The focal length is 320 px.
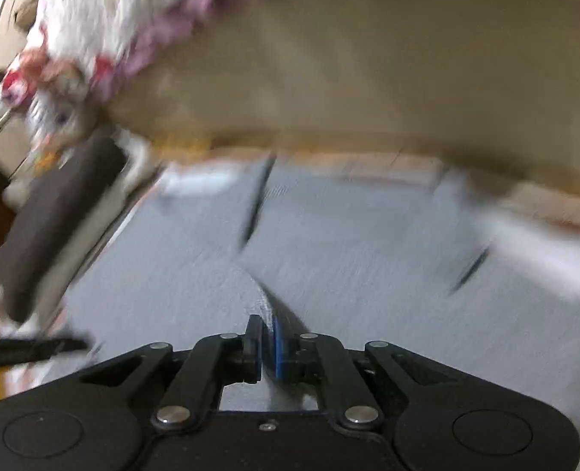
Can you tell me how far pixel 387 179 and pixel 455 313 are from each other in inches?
5.35

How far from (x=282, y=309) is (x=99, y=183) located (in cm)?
40.2

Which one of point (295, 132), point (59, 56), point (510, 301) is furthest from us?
point (59, 56)

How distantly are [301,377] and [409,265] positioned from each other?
14.1cm

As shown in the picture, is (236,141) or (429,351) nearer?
(429,351)

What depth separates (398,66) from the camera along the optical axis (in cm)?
22.7

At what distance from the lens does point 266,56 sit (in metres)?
0.301

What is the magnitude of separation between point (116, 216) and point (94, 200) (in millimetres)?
54

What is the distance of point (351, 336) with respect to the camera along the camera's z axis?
0.638 feet

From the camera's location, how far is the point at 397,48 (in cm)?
21.3

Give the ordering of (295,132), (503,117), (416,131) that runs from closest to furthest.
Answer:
(503,117), (416,131), (295,132)

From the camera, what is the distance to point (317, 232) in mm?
263

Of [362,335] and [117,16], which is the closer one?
[362,335]

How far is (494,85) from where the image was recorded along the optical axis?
0.184 metres

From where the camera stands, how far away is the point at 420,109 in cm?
24.9

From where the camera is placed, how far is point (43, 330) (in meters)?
0.414

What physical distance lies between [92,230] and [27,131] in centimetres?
64.6

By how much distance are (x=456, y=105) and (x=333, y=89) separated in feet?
0.405

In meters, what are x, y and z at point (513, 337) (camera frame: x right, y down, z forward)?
(0.131, 0.057, 0.146)

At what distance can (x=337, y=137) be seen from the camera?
0.346 m

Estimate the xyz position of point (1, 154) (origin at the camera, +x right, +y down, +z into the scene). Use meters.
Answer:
(-0.897, -0.275, 0.672)

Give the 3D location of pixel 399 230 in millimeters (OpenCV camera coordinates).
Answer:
(82, -4, 229)
